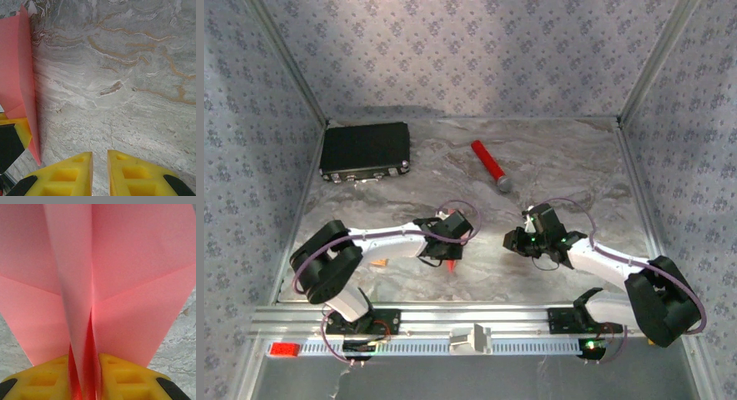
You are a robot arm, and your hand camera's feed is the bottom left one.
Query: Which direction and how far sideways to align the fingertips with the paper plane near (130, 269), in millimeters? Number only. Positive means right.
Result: 22
